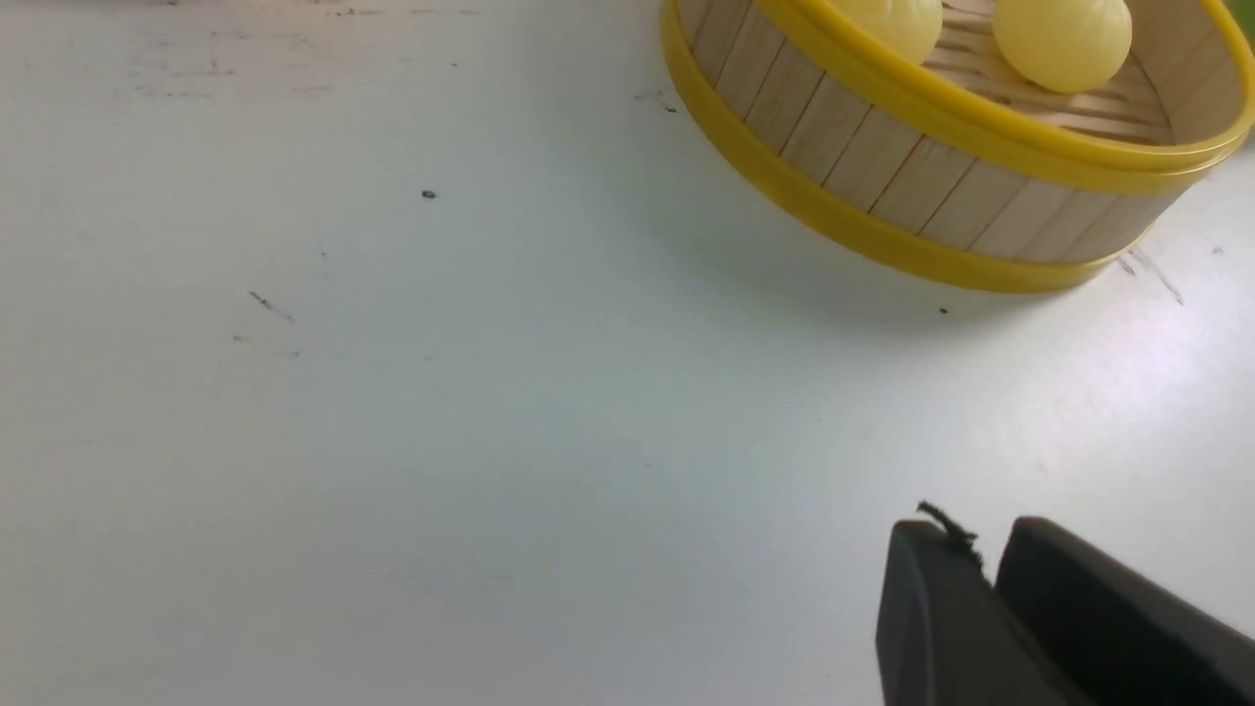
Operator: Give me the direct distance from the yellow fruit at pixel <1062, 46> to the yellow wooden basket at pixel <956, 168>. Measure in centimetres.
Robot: 9.1 centimetres.
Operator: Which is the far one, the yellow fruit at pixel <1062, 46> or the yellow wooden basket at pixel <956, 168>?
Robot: The yellow fruit.
